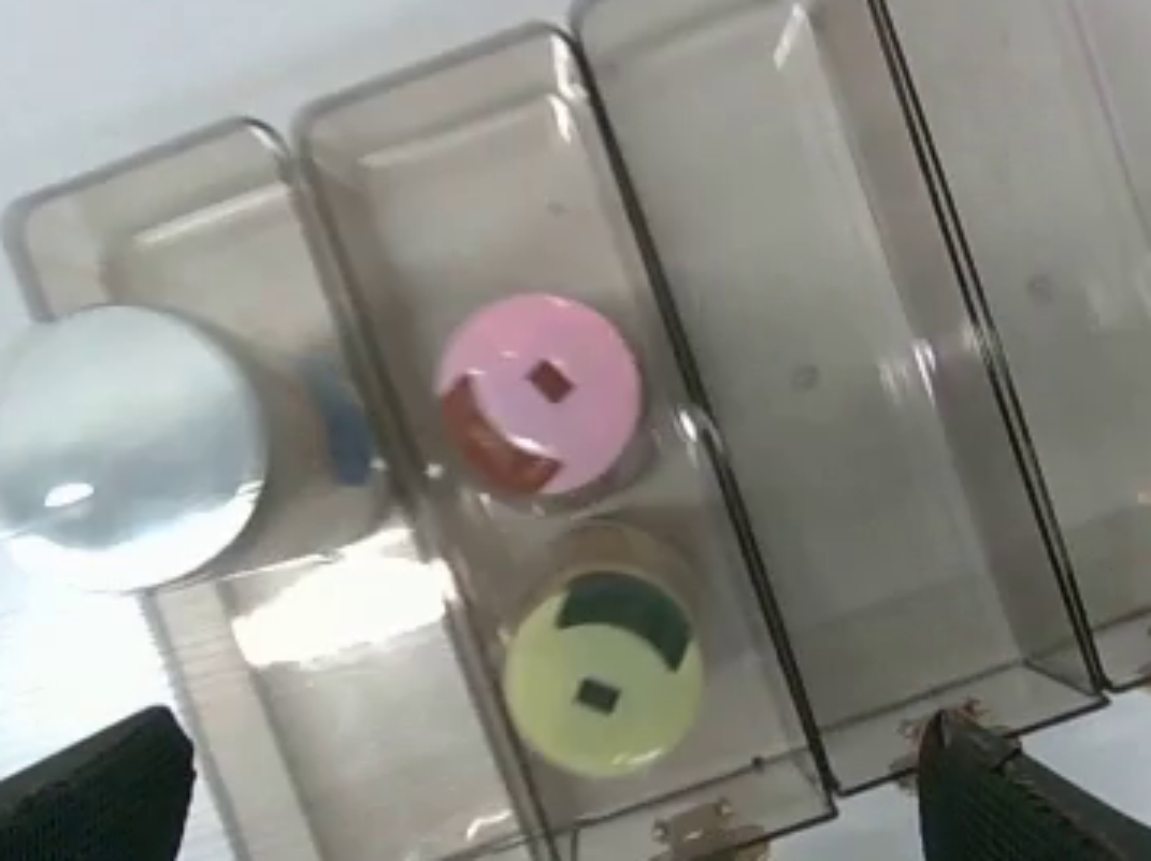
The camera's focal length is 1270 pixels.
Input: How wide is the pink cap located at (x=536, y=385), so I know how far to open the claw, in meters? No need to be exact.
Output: about 0.05m
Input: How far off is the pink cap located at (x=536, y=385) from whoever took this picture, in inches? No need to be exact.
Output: about 11in
